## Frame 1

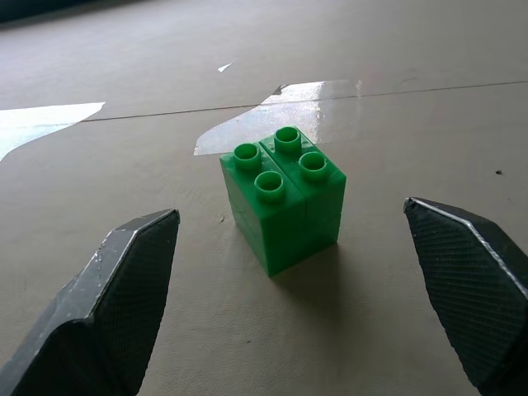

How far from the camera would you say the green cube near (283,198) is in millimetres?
approximately 107 mm
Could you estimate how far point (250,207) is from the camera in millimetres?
approximately 108 mm
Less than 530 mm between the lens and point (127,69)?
yes
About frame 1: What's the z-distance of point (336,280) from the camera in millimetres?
approximately 124 mm
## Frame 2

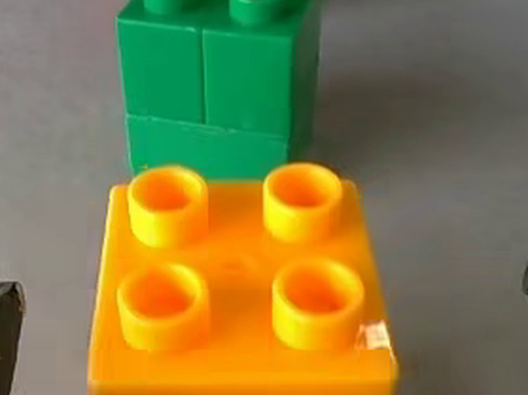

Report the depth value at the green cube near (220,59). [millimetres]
approximately 133 mm
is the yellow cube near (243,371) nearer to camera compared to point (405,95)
yes
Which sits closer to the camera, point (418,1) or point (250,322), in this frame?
point (250,322)
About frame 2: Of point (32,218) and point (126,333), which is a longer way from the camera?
point (32,218)
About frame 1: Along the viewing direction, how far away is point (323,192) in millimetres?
approximately 110 mm
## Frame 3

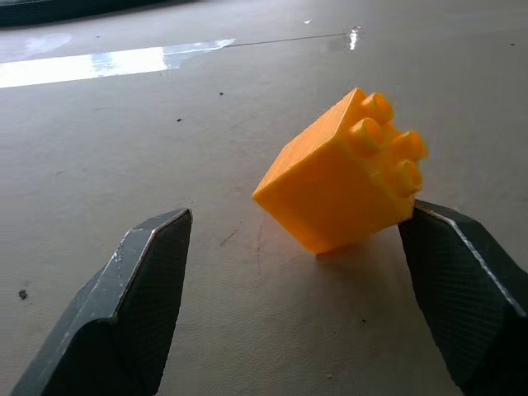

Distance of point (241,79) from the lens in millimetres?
approximately 234 mm
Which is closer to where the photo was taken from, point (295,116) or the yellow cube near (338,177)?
the yellow cube near (338,177)
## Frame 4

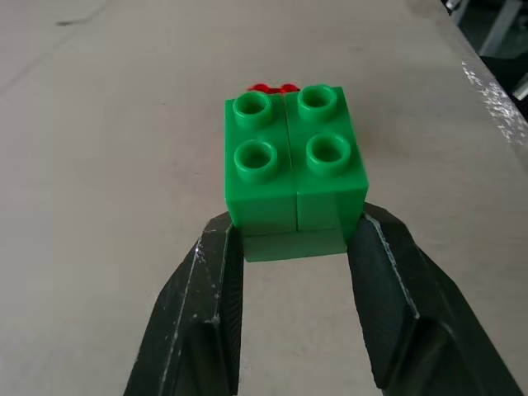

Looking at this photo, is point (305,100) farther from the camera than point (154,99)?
no
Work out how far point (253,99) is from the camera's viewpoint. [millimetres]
approximately 88 mm
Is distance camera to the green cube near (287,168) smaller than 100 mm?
yes
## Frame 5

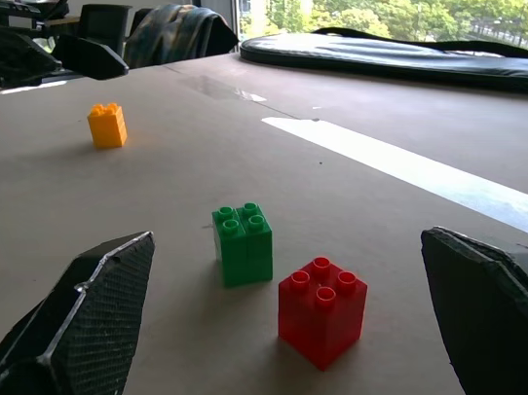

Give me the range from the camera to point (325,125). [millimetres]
approximately 448 mm
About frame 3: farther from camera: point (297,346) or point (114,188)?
point (114,188)
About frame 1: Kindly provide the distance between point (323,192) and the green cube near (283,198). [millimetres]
approximately 14 mm
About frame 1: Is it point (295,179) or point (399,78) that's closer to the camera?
point (295,179)
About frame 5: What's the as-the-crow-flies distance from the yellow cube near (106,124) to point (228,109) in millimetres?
approximately 169 mm
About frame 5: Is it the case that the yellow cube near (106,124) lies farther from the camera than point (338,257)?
yes
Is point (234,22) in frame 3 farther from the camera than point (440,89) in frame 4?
yes
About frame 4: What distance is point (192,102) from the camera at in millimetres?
approximately 239 mm
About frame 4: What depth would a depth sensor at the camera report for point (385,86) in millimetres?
approximately 249 mm
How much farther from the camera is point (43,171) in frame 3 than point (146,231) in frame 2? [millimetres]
77 mm
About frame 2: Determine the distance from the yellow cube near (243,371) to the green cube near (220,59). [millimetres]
approximately 69 mm
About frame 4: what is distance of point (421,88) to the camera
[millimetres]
approximately 248 mm
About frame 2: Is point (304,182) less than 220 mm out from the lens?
yes
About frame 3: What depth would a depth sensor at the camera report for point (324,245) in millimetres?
approximately 107 mm
